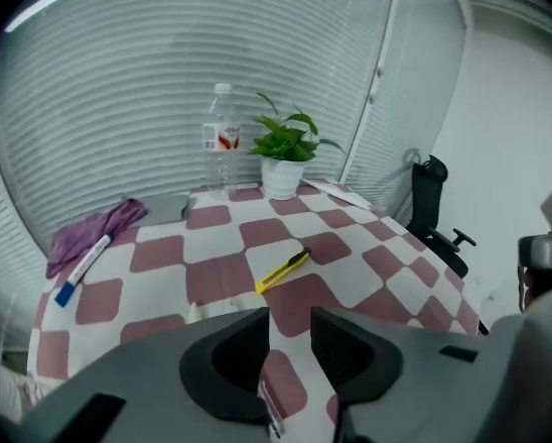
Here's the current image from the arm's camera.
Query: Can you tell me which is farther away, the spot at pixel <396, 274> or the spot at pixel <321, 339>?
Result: the spot at pixel <396, 274>
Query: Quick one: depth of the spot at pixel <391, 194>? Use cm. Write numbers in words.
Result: one hundred two centimetres
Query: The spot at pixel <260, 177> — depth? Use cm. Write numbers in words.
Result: forty-six centimetres
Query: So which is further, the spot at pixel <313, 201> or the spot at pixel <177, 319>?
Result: the spot at pixel <313, 201>
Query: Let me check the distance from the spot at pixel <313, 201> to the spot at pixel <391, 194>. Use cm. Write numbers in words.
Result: one hundred five centimetres
